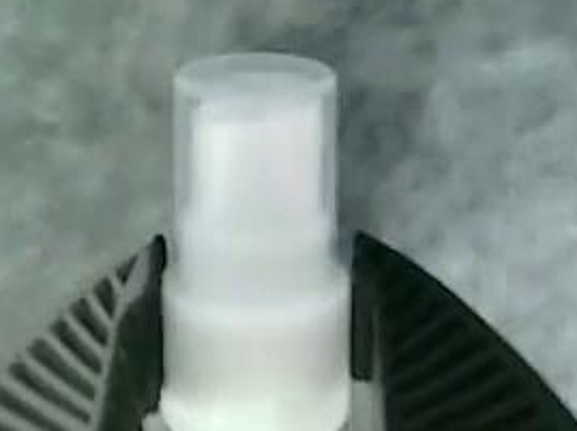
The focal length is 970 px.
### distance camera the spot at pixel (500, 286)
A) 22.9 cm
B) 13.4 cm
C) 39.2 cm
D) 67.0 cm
B) 13.4 cm

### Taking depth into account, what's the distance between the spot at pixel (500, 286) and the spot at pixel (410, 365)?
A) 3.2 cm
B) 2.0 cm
A) 3.2 cm

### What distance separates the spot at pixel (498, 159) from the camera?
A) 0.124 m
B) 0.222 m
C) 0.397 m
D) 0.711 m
A) 0.124 m

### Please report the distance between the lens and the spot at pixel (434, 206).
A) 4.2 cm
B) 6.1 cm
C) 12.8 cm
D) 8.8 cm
C) 12.8 cm

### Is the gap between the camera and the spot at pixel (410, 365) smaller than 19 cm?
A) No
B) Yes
B) Yes

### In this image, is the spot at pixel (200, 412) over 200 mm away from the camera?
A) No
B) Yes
A) No

